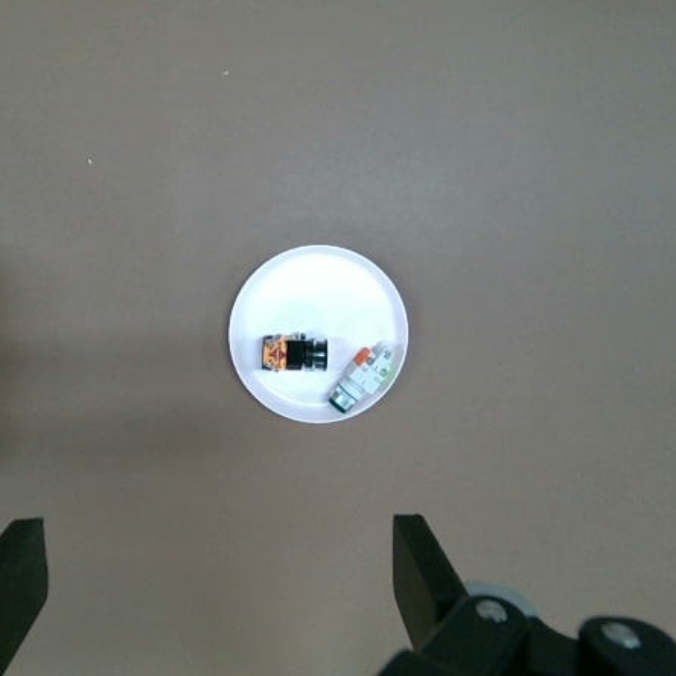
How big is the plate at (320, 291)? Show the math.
Physical span ≈ 18.5 cm
Opposite edges: (229, 334), (407, 334)
Span in pixels = 407 - 229 = 178 px
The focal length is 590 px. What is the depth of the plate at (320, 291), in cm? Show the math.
Depth = focal length × physical span / span in pixels = 590 × 18.5 / 178 = 61.3 cm
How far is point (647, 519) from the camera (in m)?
0.636
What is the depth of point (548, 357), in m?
0.623
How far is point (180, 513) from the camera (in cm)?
64.5
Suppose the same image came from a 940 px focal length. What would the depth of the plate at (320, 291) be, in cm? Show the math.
Depth = focal length × physical span / span in pixels = 940 × 18.5 / 178 = 97.7 cm
